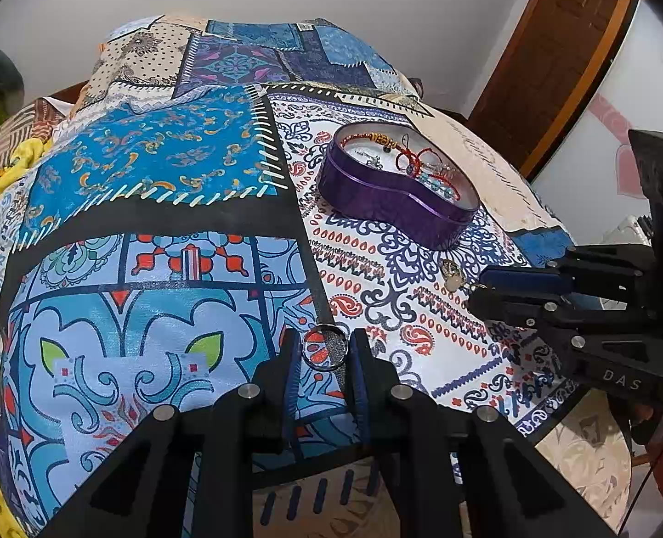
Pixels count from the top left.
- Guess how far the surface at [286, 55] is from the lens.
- 505 mm
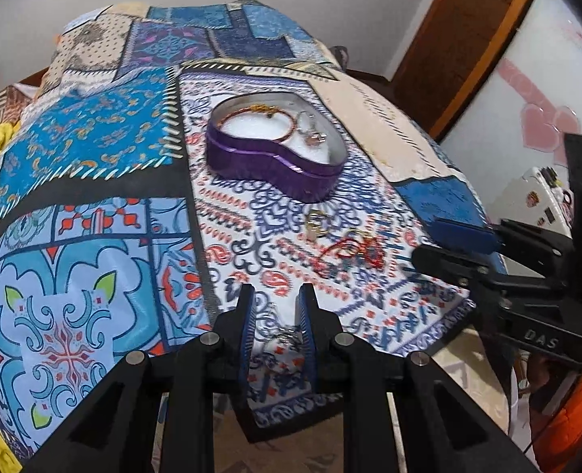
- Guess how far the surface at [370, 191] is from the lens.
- 191 mm
